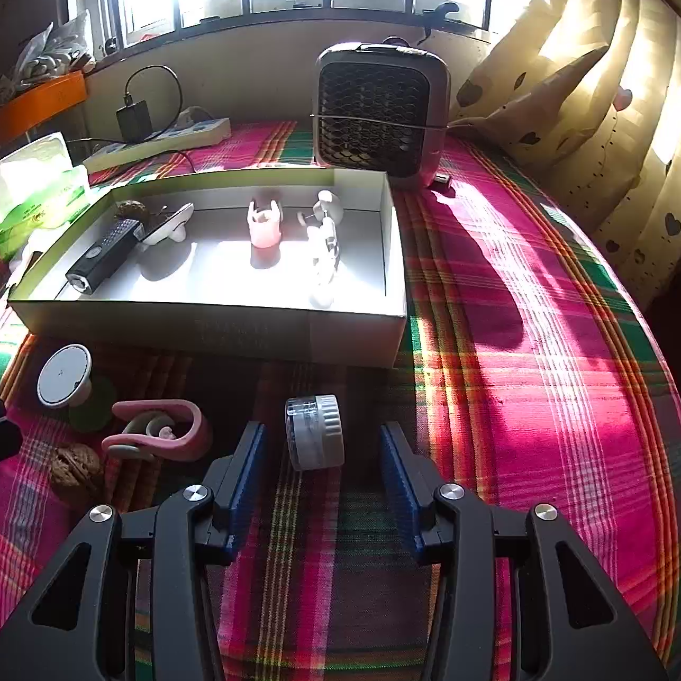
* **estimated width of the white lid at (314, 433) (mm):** 18
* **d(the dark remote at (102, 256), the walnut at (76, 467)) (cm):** 14.5
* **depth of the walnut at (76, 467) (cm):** 9.6
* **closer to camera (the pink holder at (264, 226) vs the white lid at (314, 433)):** white lid
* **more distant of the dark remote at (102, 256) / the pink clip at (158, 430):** dark remote
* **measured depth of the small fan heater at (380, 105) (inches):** 8.0
